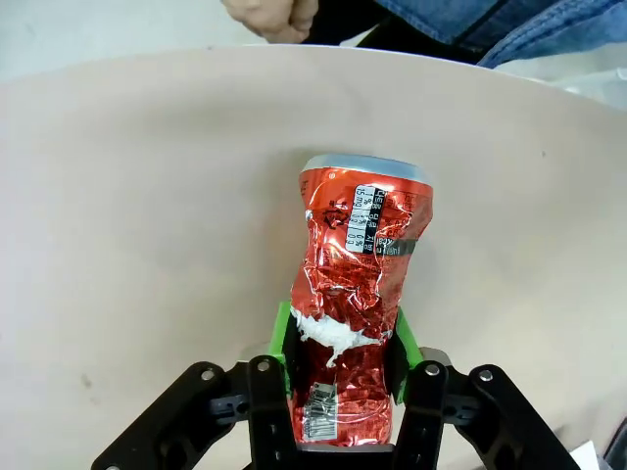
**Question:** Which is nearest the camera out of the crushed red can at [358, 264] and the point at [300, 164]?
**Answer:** crushed red can at [358, 264]

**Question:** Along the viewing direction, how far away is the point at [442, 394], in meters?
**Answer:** 0.091

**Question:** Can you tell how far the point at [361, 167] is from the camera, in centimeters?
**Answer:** 11.9

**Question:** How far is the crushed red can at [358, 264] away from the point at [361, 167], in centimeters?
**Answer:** 3.4

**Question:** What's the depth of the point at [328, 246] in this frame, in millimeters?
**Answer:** 125

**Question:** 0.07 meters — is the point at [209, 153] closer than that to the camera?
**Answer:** No.

